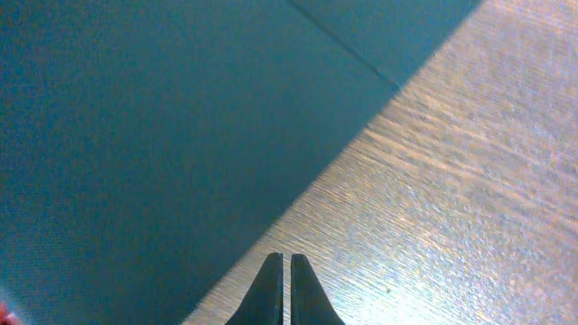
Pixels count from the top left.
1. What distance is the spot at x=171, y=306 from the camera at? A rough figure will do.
0.16 m
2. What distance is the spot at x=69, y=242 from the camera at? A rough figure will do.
0.17 m
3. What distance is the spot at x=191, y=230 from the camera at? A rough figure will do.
0.16 m
